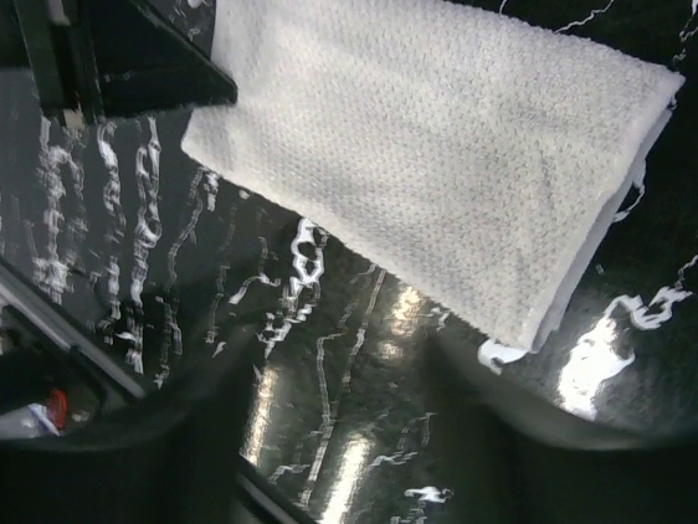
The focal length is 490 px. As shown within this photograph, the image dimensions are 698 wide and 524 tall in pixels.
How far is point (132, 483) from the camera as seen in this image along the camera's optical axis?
9.1 cm

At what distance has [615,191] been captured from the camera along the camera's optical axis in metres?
0.194

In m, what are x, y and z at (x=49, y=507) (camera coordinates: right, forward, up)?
(-0.042, 0.066, -0.034)

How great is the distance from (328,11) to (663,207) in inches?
7.12

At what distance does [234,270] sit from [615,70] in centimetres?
25.3

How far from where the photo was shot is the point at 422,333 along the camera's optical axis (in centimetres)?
26.9

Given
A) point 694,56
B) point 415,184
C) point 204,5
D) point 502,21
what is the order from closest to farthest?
1. point 694,56
2. point 502,21
3. point 415,184
4. point 204,5

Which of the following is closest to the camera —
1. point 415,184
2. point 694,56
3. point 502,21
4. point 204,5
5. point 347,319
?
point 694,56

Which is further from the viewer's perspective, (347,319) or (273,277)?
(273,277)

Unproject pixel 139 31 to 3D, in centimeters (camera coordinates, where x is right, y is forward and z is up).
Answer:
(-10.4, 24.2, 11.4)

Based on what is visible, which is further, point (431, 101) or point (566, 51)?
point (431, 101)

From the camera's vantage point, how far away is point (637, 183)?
0.203m

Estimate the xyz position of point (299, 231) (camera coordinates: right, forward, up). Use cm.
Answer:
(-3.1, 30.5, 1.9)

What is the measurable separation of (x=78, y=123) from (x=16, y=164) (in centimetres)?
33.5

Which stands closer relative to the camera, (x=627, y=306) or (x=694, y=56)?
(x=694, y=56)

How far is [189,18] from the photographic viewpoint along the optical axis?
0.328 meters

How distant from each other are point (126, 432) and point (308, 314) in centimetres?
22.2

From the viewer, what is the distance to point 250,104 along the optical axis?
288mm

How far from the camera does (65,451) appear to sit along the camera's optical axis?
70mm

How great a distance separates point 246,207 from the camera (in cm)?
32.6

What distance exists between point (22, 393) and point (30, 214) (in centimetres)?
17.9

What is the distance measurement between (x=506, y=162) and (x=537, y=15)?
6.5 centimetres

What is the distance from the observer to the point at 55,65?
21.7 centimetres
